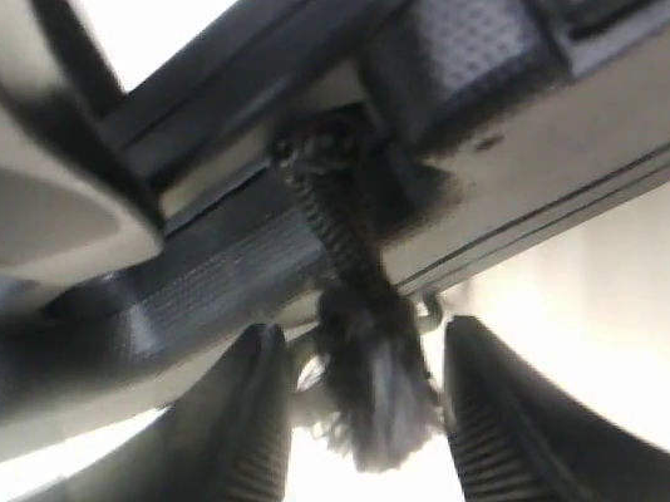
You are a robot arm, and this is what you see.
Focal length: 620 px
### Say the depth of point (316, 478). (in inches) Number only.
12.6

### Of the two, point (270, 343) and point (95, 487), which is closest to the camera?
point (95, 487)

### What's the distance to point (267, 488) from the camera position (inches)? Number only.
4.0

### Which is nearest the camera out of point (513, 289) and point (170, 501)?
point (170, 501)

